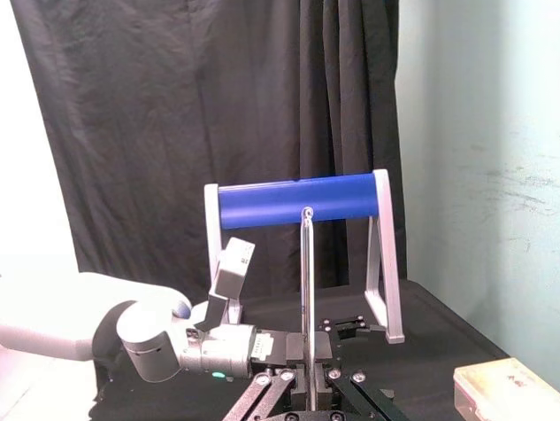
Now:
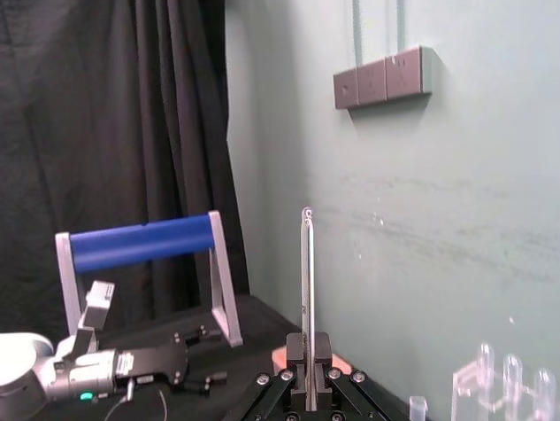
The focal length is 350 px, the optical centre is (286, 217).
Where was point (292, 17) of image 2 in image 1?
out of view
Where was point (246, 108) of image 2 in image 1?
[418, 56]
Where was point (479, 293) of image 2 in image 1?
out of view
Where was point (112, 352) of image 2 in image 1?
[250, 328]
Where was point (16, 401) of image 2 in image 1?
[151, 363]
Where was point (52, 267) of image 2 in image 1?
hidden
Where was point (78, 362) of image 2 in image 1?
[211, 334]
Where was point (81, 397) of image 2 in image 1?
[213, 374]
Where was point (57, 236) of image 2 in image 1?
[206, 187]
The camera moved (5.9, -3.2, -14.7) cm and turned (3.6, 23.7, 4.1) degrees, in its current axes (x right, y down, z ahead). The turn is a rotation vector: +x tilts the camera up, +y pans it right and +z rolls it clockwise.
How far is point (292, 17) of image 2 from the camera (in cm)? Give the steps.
Same point in image 1: out of view, so can't triangulate
Estimated depth ≈ 104.3 cm
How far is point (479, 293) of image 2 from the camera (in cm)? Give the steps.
Same point in image 1: out of view, so can't triangulate
Estimated depth ≈ 68.8 cm
